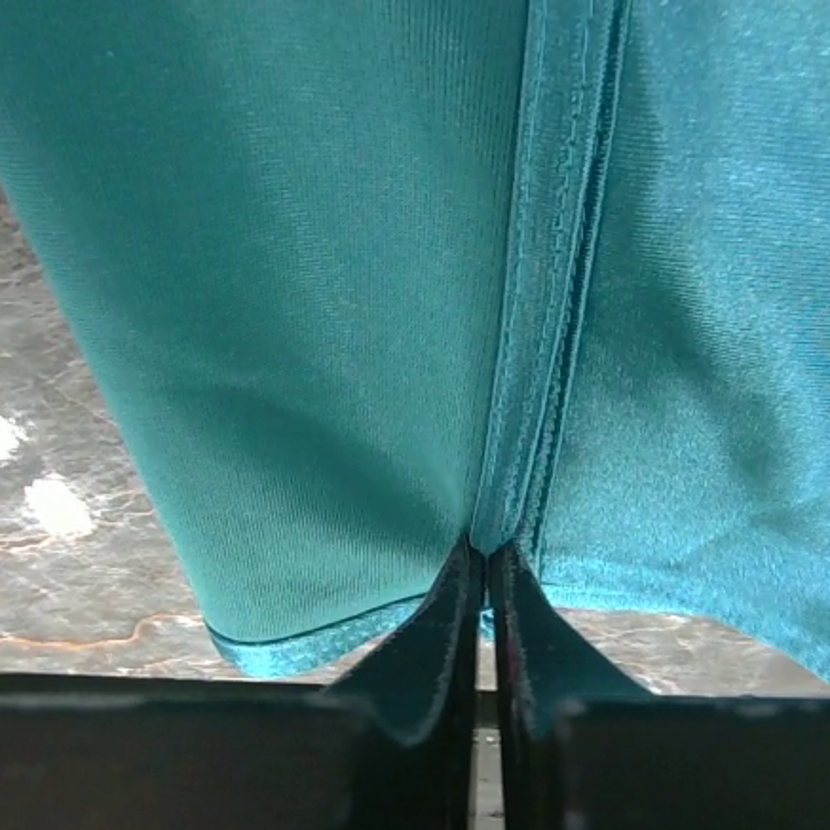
How far away from the fingertips is the cloth at (701, 299)? Use m. Reply in plain English.
From the end effector fingertips to the cloth at (701, 299) it is 0.068 m.
